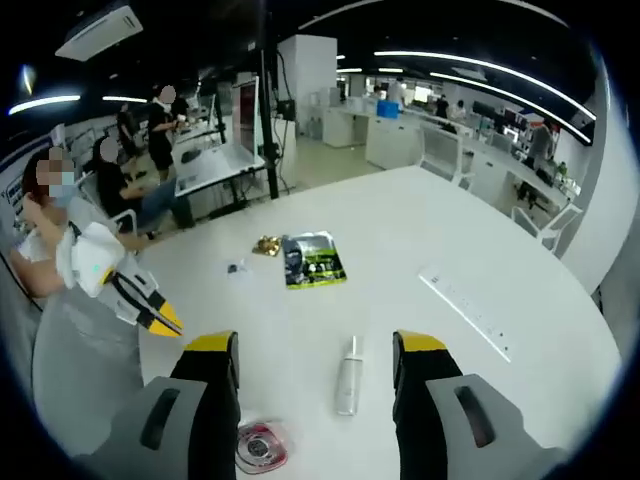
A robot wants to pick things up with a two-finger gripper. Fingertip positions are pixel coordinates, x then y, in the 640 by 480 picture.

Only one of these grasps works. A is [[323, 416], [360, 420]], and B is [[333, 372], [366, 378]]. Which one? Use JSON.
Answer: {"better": "B", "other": "slips"}

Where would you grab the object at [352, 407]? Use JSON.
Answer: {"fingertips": [[332, 372], [367, 375]]}

